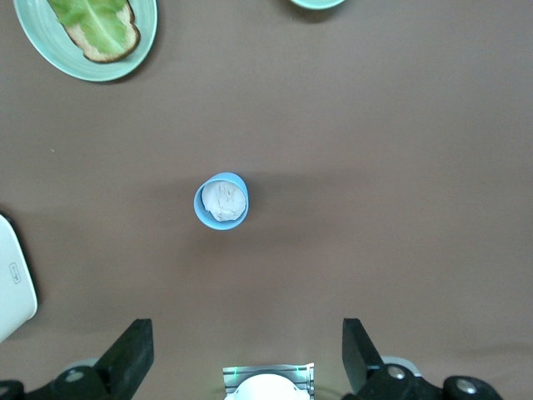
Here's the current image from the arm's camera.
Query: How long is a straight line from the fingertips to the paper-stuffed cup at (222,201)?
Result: about 36.0 cm
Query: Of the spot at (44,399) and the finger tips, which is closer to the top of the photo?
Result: the finger tips
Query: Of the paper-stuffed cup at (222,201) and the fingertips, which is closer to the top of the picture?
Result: the paper-stuffed cup at (222,201)
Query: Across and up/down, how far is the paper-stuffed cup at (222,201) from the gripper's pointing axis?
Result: left by 6.4 cm, up by 3.5 cm
